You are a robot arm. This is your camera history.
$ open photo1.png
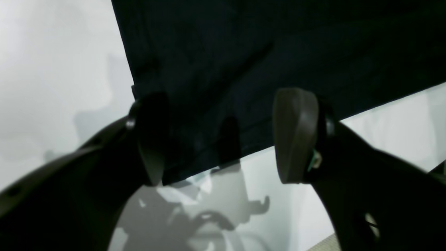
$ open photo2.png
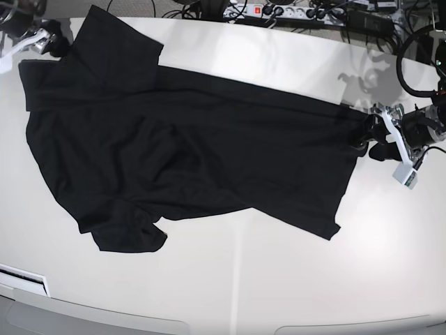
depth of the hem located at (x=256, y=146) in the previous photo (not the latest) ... 21.1 centimeters.
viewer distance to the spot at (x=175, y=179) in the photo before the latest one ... 20.1 centimeters.
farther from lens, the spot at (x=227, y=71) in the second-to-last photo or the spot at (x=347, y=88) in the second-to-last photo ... The spot at (x=347, y=88) in the second-to-last photo.
